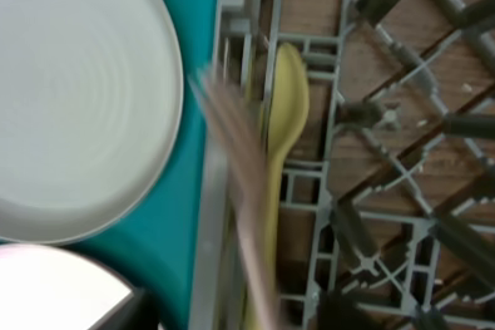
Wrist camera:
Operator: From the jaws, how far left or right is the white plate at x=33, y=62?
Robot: Left by 12.5 cm.
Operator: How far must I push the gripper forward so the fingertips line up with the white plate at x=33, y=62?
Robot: 17.6 cm.
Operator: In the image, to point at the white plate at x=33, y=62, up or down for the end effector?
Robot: Up.
